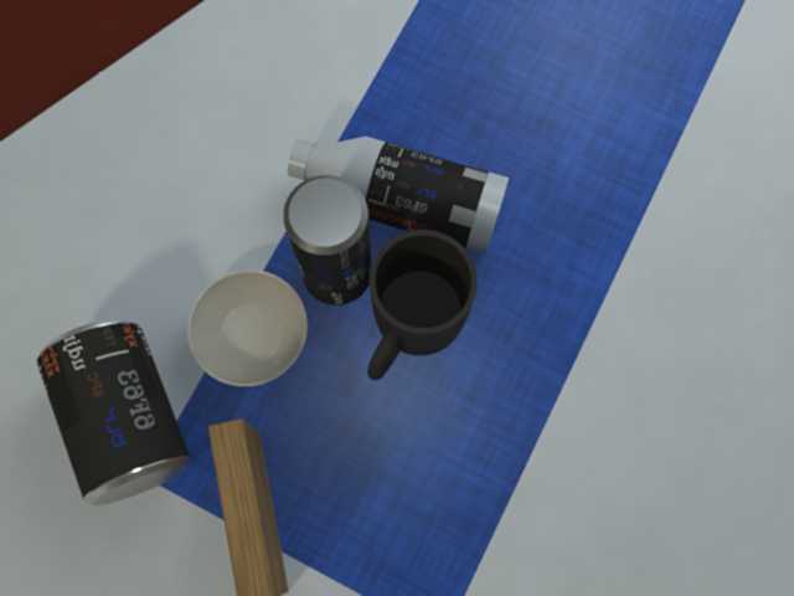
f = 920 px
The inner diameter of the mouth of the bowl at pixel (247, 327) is 0.082 meters.
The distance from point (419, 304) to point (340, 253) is 0.130 meters.
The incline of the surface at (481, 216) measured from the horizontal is 27 degrees.
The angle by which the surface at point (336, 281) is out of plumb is 0 degrees.
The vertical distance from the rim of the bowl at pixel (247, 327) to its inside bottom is 0.021 meters.
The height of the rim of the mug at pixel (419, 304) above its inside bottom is 0.079 meters.
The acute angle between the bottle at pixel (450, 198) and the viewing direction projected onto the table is 73 degrees.
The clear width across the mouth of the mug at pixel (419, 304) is 0.064 meters.
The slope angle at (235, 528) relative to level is 0 degrees.
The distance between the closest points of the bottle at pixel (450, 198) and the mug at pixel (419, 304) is 0.015 meters.
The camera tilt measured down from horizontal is 75 degrees.
